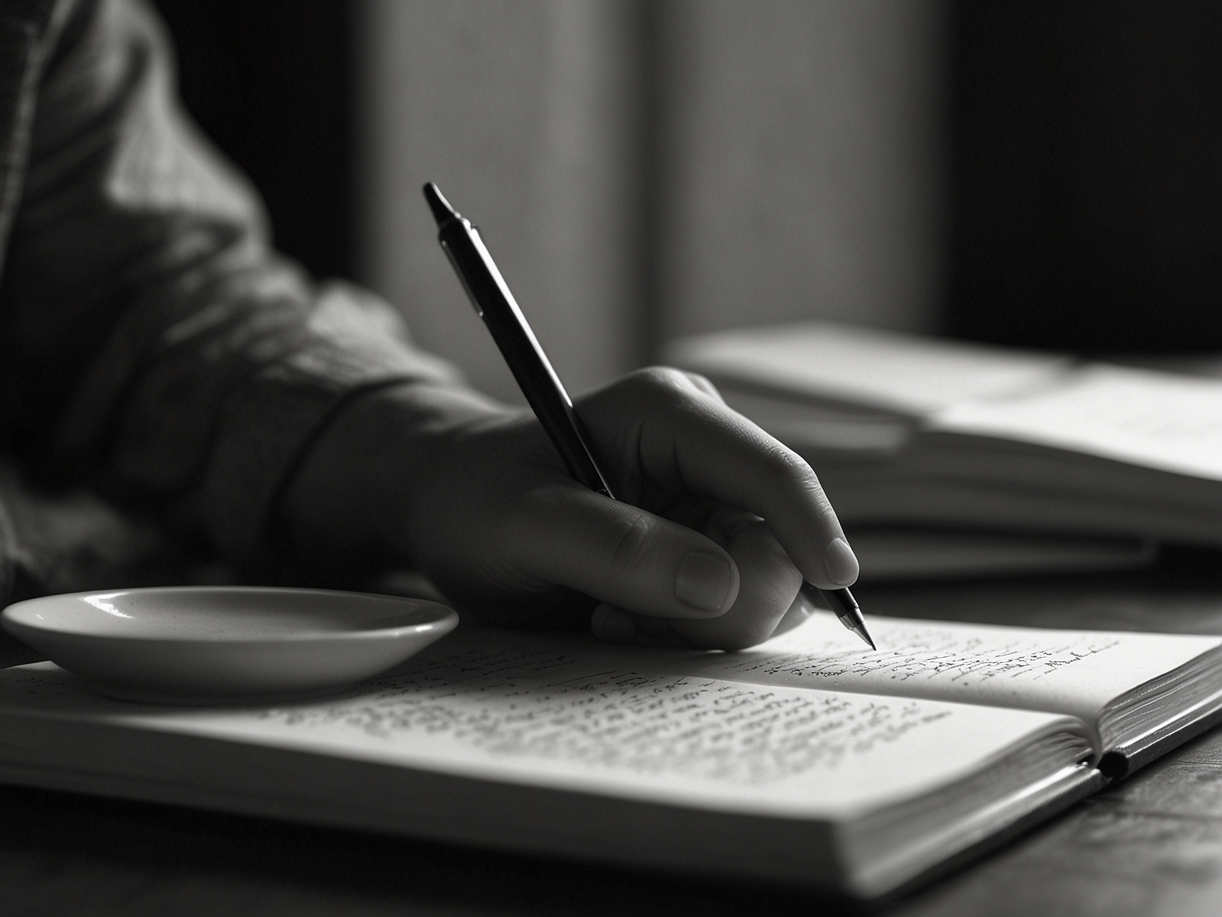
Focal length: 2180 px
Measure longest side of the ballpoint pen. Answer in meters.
about 0.133 meters
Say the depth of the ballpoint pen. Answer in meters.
about 0.447 meters
